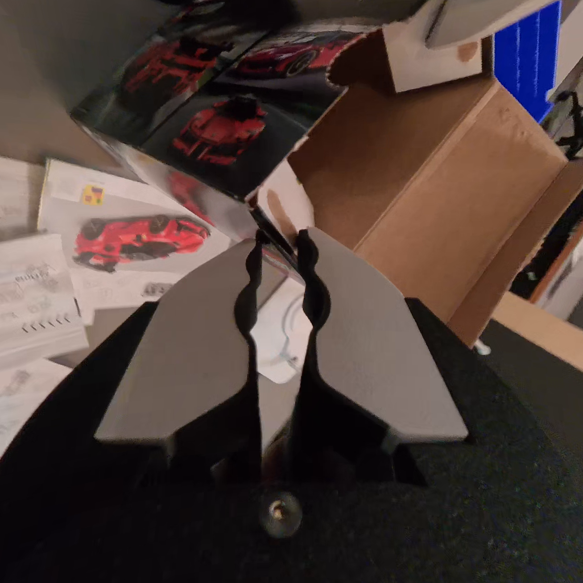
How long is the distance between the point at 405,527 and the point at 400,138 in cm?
17.2

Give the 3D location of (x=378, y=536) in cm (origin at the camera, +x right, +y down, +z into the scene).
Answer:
(1.2, 3.2, 5.0)

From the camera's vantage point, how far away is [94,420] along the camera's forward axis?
0.067 m

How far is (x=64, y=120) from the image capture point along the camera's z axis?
27.7 cm

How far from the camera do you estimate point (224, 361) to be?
3.09 inches

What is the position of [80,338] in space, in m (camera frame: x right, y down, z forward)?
(-0.182, 0.038, 0.311)

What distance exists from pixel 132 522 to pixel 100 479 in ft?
0.040

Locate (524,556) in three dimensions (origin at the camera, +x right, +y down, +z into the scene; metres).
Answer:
(0.030, 0.033, 0.049)

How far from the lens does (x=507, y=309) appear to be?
0.427 meters

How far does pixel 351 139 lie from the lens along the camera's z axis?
0.192 meters

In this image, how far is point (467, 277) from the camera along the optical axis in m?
0.174

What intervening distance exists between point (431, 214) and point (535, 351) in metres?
0.326

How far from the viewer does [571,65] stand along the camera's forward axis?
75.8cm

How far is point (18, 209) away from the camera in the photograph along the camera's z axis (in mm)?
276

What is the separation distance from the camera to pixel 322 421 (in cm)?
7.4
